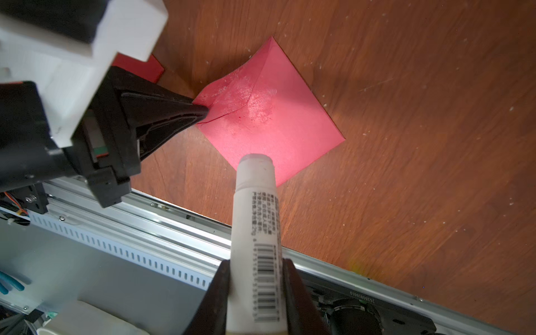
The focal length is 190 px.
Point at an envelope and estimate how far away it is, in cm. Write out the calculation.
Pixel: (276, 130)
Endpoints: (229, 73), (299, 171)
Span in pixels = √((299 − 229)² + (171 − 73)²) = 120 px
Actual span ≈ 11.2 cm
Distance = focal length × actual span ÷ span in pixels = 190 × 11.2 ÷ 120 = 17.7 cm
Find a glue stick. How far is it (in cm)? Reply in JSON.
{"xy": [255, 217], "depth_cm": 8.4}
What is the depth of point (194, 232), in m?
0.267
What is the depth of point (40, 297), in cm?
46.7
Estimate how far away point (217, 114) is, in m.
0.188
